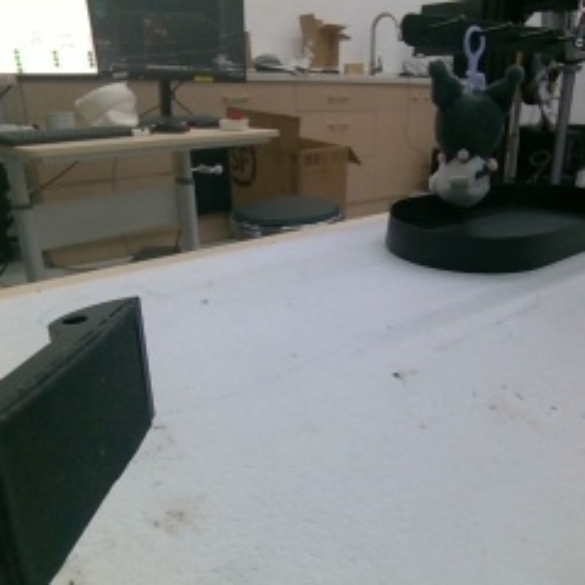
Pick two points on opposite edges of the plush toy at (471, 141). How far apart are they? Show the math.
True size ≈ 10.6 cm
Opposite edges: (467, 206), (475, 89)
Apparent size = √((475 − 467)² + (206 − 89)²) = 117 px
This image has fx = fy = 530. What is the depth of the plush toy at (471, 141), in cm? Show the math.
Distance = focal length × true size ÷ apparent size = 530 × 10.6 ÷ 117 = 48.0 cm
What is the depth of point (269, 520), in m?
0.177
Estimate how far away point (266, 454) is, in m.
0.209
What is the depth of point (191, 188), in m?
2.035
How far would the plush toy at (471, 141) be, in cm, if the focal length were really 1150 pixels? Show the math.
Distance = focal length × true size ÷ apparent size = 1150 × 10.6 ÷ 117 = 104.2 cm
